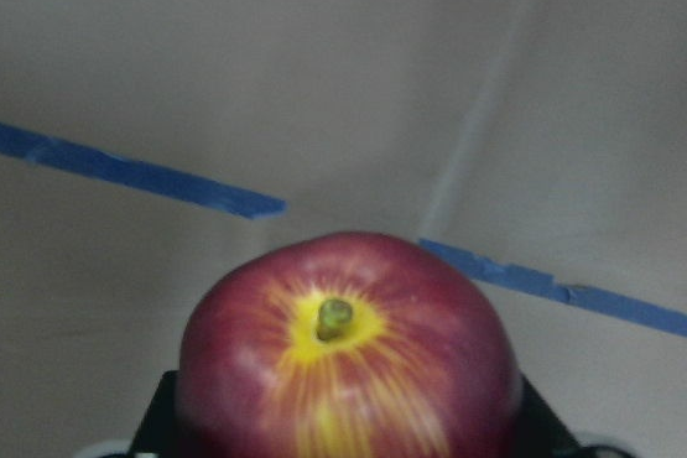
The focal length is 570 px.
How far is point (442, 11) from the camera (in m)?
0.169
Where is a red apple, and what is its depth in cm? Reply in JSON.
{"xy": [344, 357], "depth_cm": 12.5}
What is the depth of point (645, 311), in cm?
21.0
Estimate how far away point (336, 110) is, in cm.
17.2
